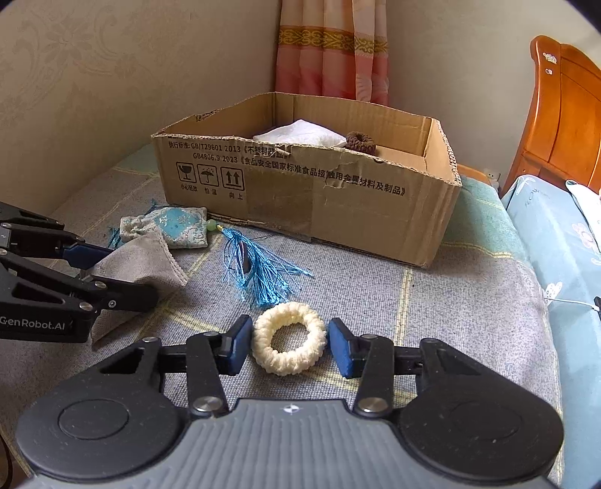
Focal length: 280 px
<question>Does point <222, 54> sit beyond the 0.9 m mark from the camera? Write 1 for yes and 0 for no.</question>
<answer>0</answer>
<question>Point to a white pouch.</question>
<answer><301, 136></answer>
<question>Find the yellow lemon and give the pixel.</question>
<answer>I'd need a view that shows the yellow lemon, and this one doesn't.</answer>
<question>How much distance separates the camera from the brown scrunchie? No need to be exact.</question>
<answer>0.32 m, roughly.</answer>
